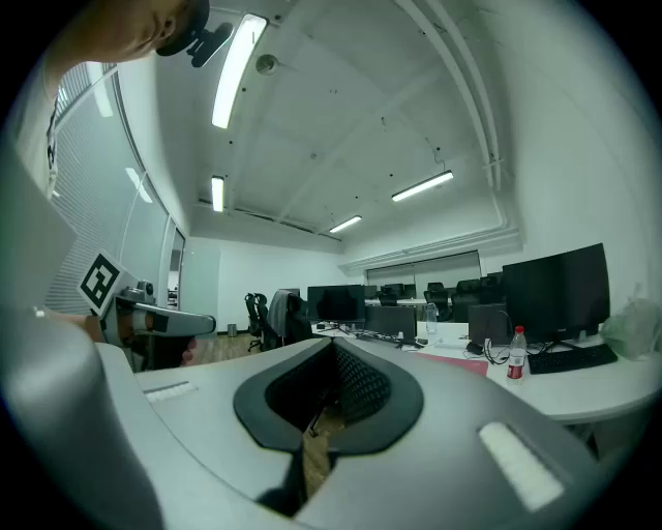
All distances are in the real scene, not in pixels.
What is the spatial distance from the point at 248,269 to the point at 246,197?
199.1 cm

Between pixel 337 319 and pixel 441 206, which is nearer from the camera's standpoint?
pixel 337 319

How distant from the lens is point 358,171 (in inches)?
116.46

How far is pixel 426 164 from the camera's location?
251.4 cm

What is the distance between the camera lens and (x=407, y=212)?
4053mm

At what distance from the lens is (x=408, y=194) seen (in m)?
2.626

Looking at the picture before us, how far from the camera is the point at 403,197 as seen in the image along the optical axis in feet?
8.993

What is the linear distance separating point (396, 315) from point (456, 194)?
142.98 inches

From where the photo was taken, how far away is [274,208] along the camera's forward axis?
4387 millimetres

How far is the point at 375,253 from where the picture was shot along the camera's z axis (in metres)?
4.949

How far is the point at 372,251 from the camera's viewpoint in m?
5.038

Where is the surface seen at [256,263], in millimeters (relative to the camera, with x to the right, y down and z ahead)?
(-2173, 48, 4181)

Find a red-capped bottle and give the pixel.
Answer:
(515,356)

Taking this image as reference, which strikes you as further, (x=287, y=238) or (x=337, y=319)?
(x=287, y=238)

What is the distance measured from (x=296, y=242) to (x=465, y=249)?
16.068 feet

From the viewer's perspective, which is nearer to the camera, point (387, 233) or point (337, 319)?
point (337, 319)

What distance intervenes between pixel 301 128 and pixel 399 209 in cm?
321.8

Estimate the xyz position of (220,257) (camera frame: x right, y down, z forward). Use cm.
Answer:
(-296.6, -12.0, 363.3)
